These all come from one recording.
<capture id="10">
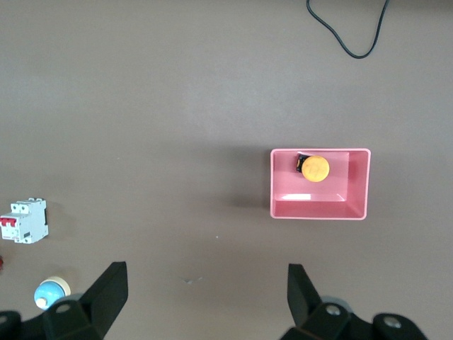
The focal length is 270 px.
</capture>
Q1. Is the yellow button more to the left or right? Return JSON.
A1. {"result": "right"}

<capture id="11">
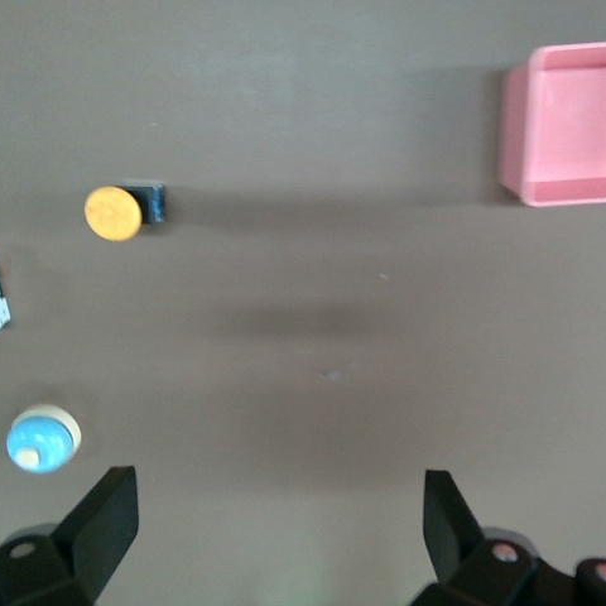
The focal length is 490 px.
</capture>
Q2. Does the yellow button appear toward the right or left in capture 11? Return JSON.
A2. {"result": "left"}

